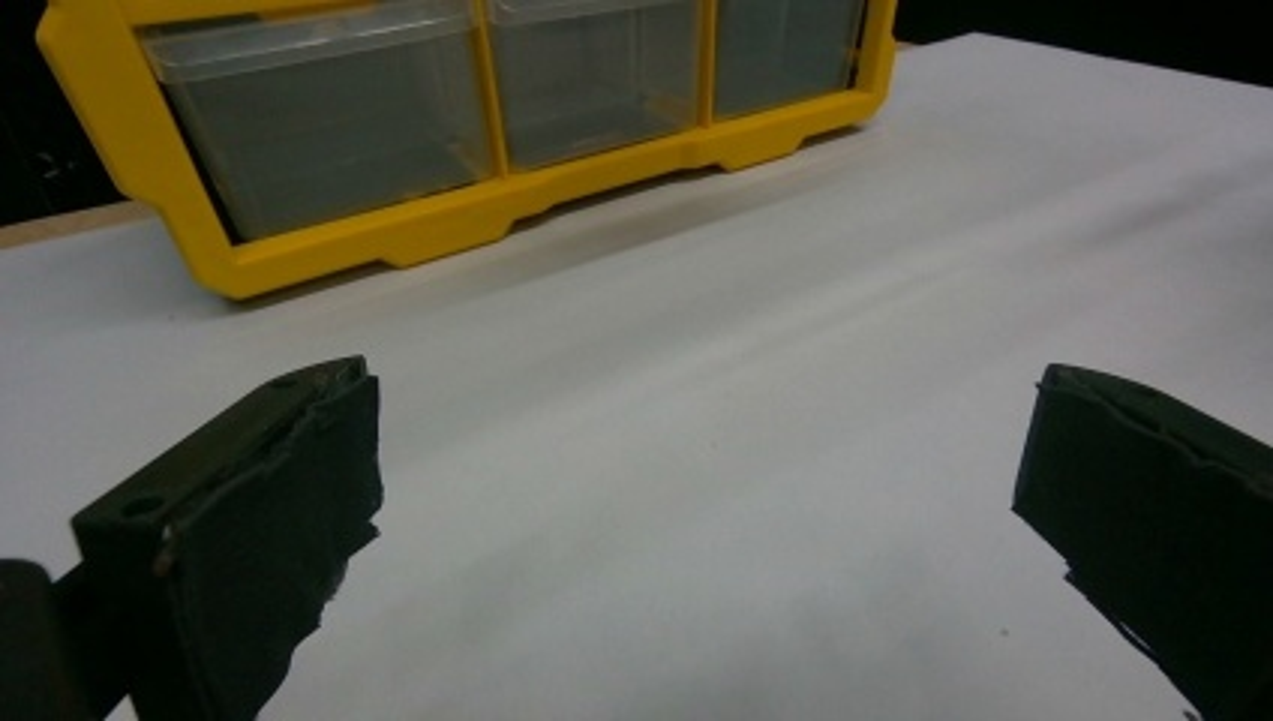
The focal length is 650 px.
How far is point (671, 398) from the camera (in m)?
0.225
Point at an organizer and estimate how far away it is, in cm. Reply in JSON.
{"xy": [337, 133], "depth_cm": 26.6}
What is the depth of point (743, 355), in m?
0.242
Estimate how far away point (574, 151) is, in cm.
32.8
